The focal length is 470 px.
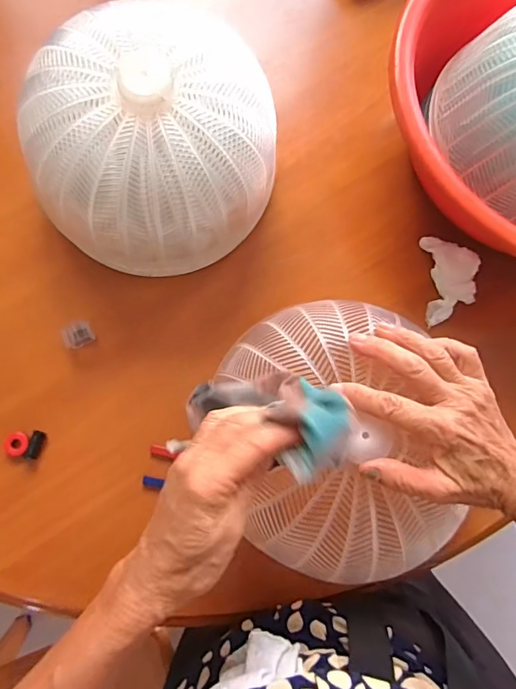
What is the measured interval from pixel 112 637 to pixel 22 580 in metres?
0.203

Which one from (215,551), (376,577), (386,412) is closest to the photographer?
(215,551)

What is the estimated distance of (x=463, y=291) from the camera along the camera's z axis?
1.587 ft

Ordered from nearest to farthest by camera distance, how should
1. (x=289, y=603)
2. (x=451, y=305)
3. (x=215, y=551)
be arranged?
(x=215, y=551), (x=289, y=603), (x=451, y=305)

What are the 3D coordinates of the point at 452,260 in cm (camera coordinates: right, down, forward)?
(19.7, -8.8, 48.0)

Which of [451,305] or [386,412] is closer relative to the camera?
[386,412]

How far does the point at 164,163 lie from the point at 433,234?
11.86 inches

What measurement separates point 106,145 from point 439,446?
0.334 meters

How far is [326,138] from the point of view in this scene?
0.511 meters

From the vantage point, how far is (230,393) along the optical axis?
36.9 centimetres

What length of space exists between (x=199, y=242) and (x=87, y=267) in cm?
13.6

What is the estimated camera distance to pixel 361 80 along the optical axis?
52.0 cm

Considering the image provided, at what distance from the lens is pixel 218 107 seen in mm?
362

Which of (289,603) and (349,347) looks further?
(289,603)

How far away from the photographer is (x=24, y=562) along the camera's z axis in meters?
0.431

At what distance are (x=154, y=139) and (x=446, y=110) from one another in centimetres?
29.3

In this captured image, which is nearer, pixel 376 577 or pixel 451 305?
pixel 376 577

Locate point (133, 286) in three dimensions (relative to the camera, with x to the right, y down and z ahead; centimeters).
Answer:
(-12.9, -6.2, 47.3)

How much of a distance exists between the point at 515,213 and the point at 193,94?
321 mm

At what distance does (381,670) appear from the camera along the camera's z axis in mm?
355

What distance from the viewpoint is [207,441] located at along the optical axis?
0.312 meters

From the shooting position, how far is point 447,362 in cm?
35.8

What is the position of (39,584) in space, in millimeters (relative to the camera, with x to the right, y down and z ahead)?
(-194, 209, 429)
